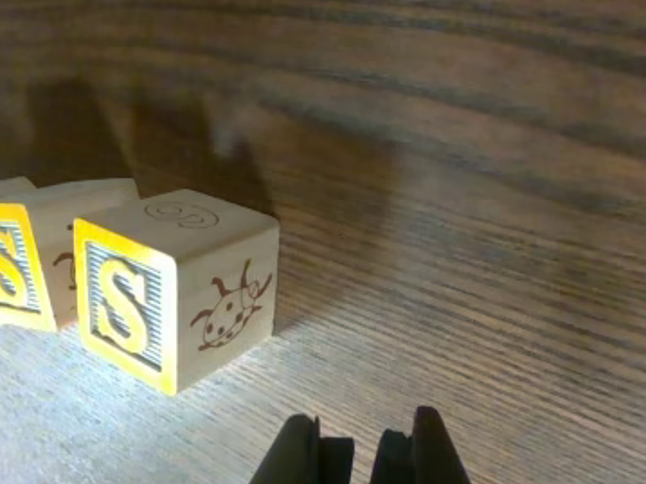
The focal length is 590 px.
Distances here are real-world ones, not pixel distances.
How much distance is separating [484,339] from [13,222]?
0.345 feet

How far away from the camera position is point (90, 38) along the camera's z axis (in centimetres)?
14.9

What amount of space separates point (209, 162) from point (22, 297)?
56mm

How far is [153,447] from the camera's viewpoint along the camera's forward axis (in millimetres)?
182

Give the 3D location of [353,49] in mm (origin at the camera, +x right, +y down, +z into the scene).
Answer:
(6, -36, 110)

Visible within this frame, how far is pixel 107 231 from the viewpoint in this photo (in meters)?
0.11

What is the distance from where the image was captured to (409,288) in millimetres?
117

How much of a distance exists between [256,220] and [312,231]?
0.49 inches

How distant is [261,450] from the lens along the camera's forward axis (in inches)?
6.09

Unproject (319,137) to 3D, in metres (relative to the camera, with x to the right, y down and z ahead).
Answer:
(-0.001, -0.021, 0.119)

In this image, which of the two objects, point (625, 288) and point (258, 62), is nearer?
point (625, 288)

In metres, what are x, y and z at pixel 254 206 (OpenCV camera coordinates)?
(-0.016, -0.008, 0.133)

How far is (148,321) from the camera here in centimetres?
11.5

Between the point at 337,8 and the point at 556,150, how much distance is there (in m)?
0.05

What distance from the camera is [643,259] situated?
9.2 cm

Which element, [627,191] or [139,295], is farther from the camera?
[139,295]

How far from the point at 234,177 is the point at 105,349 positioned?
1.86 inches

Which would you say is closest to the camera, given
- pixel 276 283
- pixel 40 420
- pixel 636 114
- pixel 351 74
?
pixel 636 114

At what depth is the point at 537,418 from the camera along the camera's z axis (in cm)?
10.9

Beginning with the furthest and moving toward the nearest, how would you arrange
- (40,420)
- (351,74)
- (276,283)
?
(40,420) > (276,283) > (351,74)

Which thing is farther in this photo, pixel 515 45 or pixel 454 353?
pixel 454 353

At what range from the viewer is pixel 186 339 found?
113 mm

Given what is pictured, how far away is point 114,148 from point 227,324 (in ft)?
0.21
